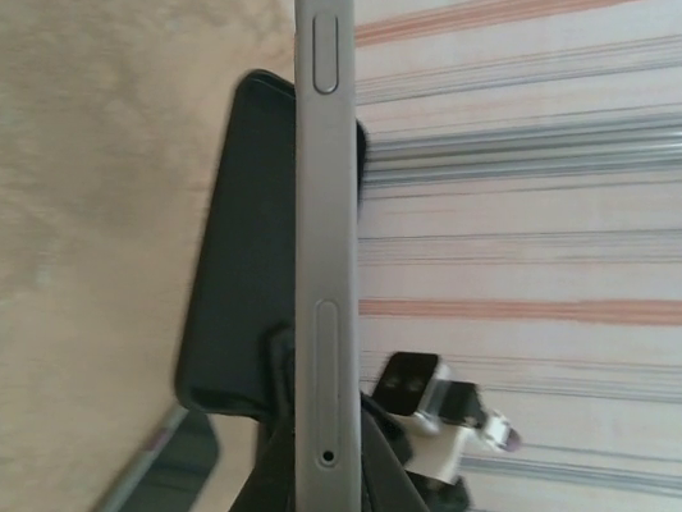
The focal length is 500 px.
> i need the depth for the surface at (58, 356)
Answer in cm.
26.6 cm
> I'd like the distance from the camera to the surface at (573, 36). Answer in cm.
58.6 cm
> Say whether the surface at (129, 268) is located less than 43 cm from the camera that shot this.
yes
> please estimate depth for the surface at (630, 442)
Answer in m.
0.678 m
